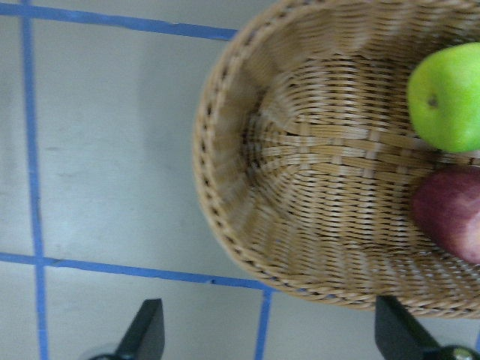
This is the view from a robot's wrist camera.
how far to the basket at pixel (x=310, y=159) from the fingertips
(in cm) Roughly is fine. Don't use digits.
Eighteen centimetres
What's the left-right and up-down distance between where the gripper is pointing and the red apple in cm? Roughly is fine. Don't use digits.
Right: fifteen centimetres and up: three centimetres
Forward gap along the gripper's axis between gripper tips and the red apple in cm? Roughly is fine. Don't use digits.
Twelve centimetres
